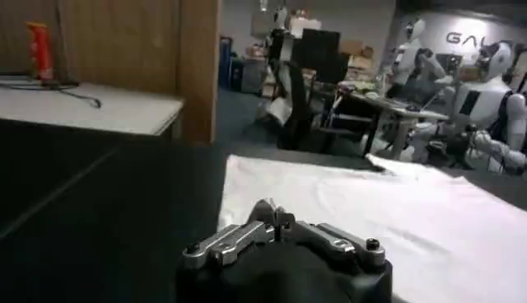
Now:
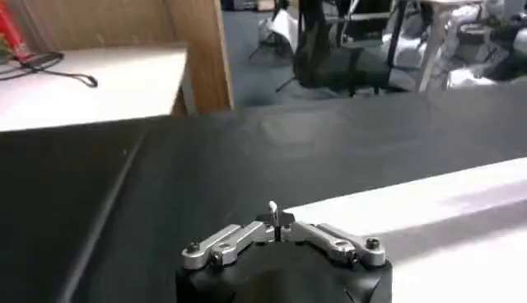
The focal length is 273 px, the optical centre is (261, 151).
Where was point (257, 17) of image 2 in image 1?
[258, 100]
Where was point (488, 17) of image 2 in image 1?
[443, 134]
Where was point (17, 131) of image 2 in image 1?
[23, 122]
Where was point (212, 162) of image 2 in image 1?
[175, 167]
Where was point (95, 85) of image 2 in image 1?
[99, 106]
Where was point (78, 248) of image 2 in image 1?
[48, 195]
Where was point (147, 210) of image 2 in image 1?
[112, 184]
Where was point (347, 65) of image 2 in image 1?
[321, 146]
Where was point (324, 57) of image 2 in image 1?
[304, 136]
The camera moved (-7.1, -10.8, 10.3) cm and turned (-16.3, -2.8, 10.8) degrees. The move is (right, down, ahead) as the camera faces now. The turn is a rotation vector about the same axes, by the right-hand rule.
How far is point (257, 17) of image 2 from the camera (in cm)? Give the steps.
Same point in image 1: (258, 100)
Lens distortion: small
Corrected for the turn = (258, 100) rotated by (16.3, 2.8, -10.8) degrees = (253, 13)
Parallax in x = 253 - 257 = -4 px, too small to triangulate
Depth: about 529.6 cm
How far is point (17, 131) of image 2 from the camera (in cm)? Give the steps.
Same point in image 1: (23, 122)
Lens distortion: small
Corrected for the turn = (23, 122) rotated by (16.3, 2.8, -10.8) degrees = (26, 88)
Parallax in y = 88 - 131 = -43 px
Pixels from centre = 88 - 151 = -63 px
Depth = (focal length * move down - pixels from centre * move ahead) / parallax = (273 * (-10.8) - (-63) * 10.3) / (-43) = (-2948.4 - (-648.9)) / (-43) = -2299.5 / (-43) = 53.5 cm
